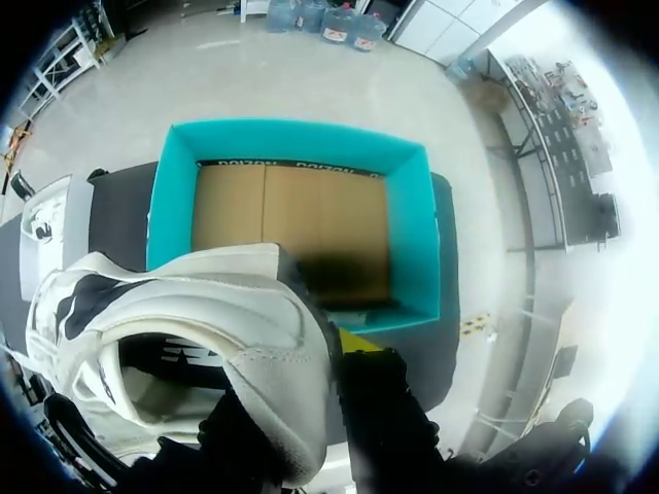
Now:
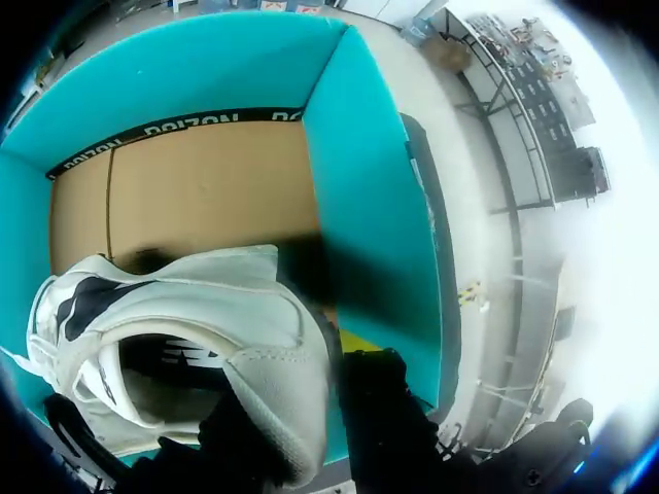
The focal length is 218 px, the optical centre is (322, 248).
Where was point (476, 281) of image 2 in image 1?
[486, 312]
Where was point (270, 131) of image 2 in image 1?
[367, 183]
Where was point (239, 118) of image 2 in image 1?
[353, 172]
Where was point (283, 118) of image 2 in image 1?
[375, 176]
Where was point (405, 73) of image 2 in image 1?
[445, 114]
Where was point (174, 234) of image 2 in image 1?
[313, 229]
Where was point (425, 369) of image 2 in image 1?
[435, 299]
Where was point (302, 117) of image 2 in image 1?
[385, 178]
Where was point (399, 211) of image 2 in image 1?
[429, 236]
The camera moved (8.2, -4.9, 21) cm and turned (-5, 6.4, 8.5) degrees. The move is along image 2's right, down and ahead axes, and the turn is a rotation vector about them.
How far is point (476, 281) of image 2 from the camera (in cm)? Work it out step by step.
Same point in image 1: (486, 312)
Lens distortion: too large to triangulate
Depth by eye ≈ 151.9 cm
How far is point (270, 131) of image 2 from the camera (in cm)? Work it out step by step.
Same point in image 1: (367, 183)
Lens distortion: too large to triangulate
Depth by eye ≈ 22.1 cm
